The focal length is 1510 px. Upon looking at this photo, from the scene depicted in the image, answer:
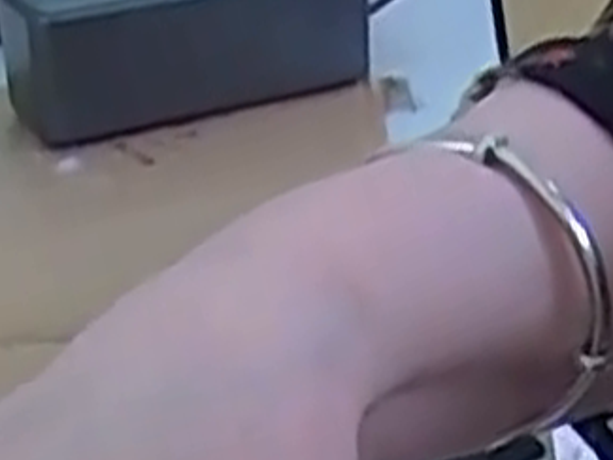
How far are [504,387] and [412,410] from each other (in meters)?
0.024

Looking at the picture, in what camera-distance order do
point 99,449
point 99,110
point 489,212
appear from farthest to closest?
point 99,110
point 489,212
point 99,449

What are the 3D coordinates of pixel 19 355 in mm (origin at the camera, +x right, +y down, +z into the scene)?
(-81, 36, 427)

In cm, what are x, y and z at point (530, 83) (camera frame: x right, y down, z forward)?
(4.5, -2.9, 30.7)

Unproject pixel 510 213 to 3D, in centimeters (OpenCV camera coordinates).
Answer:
(3.6, -0.3, 27.0)

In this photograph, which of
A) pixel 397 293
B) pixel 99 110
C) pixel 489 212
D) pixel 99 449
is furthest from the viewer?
pixel 99 110

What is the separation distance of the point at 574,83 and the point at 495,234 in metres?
0.055

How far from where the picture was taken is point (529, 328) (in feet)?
0.890

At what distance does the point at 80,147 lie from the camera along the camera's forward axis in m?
0.536

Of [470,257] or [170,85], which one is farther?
[170,85]

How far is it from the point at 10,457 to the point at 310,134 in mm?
374

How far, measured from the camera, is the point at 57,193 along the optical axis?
1.693 feet

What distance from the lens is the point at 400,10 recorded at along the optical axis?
24.65 inches

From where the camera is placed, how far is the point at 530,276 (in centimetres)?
26.9

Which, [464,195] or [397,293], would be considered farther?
[464,195]

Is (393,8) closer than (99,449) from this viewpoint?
No

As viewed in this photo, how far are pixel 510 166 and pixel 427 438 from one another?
52 millimetres

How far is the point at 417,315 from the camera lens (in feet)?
0.806

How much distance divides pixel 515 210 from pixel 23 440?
0.371 ft

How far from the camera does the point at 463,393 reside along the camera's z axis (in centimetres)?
26.9

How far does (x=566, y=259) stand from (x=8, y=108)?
348 millimetres

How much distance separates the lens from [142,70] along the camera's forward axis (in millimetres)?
533

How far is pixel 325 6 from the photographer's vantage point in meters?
0.559
